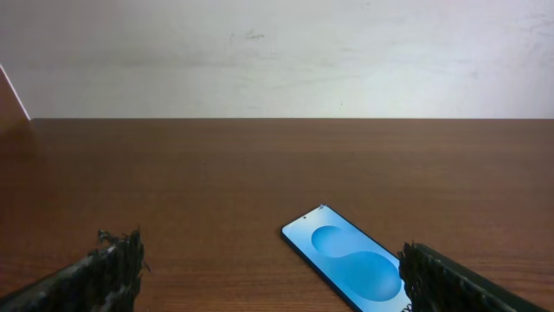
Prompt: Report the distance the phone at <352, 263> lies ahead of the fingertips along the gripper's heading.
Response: 14.2 cm.

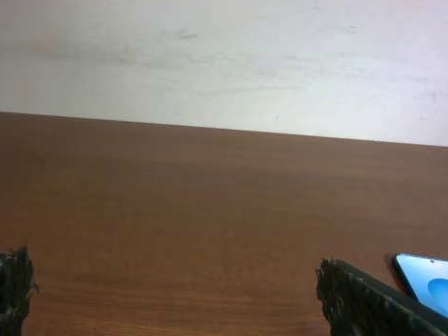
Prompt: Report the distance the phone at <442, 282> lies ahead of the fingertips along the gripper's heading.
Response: 15.4 cm.

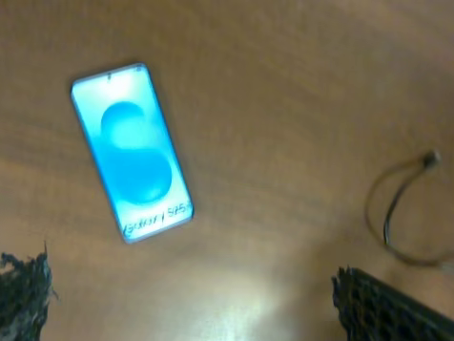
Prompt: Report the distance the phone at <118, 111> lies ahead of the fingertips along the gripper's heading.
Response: 22.0 cm.

